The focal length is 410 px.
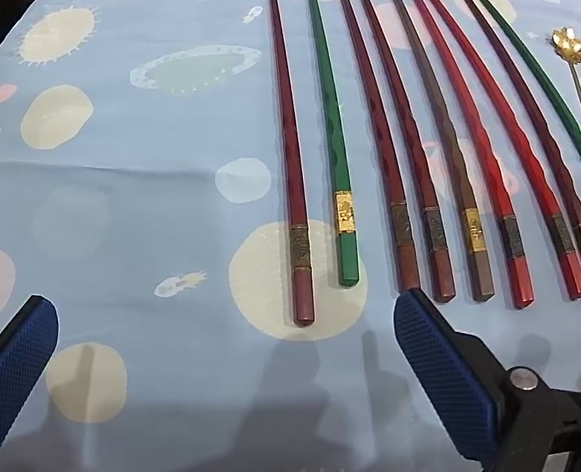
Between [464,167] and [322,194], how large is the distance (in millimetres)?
70

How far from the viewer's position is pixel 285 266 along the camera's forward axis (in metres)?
0.164

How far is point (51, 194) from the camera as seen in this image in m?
0.177

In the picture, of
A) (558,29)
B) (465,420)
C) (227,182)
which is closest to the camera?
(465,420)

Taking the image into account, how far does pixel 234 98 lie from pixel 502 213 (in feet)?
0.470

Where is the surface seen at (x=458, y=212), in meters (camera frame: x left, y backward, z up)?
(-0.074, -0.172, 0.008)

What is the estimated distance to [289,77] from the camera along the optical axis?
207 mm

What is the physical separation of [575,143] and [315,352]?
181mm

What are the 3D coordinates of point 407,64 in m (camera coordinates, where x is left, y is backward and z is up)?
(-0.069, -0.212, 0.093)

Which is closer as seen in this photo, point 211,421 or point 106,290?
point 211,421

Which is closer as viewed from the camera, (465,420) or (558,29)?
(465,420)

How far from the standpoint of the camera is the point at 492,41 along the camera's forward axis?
221 mm

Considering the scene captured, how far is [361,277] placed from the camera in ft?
0.528

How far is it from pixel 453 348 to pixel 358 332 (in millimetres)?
64

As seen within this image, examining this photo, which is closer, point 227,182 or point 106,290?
point 106,290

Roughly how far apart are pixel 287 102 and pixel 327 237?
2.94 inches

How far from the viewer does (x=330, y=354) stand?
148 millimetres

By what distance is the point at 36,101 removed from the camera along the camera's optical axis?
0.673ft

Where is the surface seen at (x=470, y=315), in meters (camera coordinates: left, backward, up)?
(-0.073, -0.153, -0.033)

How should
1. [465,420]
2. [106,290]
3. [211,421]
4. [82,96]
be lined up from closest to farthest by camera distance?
[465,420] < [211,421] < [106,290] < [82,96]

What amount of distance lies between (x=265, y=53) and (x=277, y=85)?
0.089ft

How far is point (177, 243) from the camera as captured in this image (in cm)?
16.8

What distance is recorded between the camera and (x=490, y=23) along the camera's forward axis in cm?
23.3
